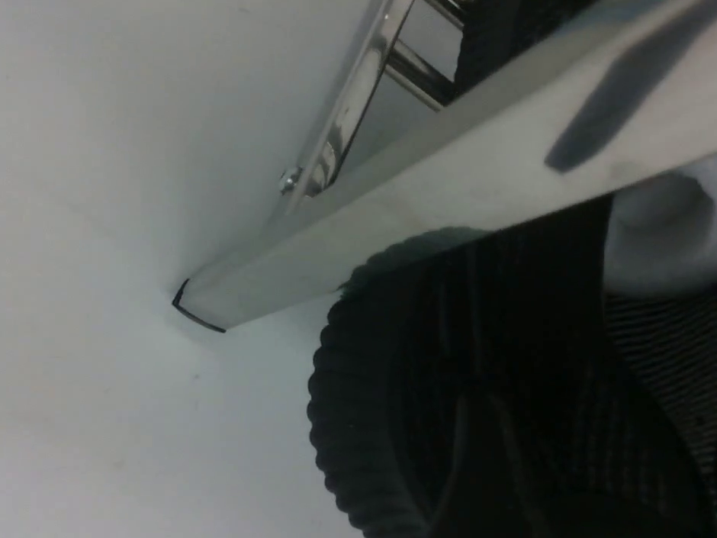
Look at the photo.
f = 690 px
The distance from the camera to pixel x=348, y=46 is 13 in.
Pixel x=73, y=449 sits 9 in from the camera.
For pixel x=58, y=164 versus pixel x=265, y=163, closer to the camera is pixel x=58, y=164.
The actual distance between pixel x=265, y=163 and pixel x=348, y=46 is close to 3 in.
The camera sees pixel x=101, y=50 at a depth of 11 in.
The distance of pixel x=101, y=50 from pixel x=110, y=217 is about 3 in.
